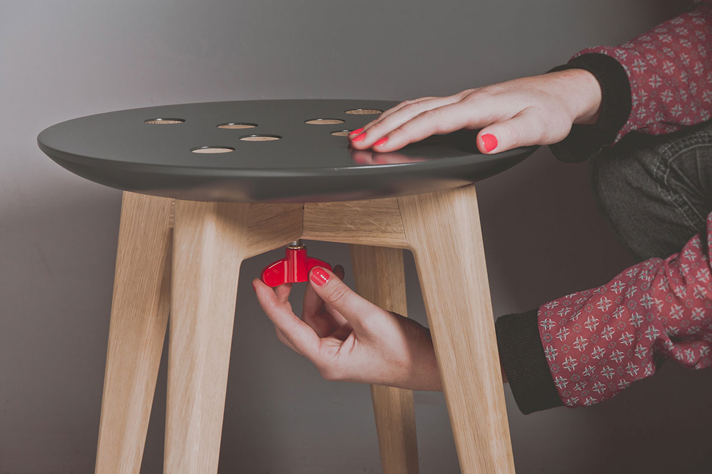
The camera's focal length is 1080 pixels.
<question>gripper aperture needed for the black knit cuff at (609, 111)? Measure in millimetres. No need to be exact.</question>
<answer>84 millimetres</answer>
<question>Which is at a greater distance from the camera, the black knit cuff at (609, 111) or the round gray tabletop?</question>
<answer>the black knit cuff</answer>
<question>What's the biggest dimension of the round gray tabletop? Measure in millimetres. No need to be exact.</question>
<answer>332 millimetres</answer>
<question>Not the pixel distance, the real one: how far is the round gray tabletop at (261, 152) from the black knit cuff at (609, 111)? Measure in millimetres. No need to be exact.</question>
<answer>288 millimetres</answer>
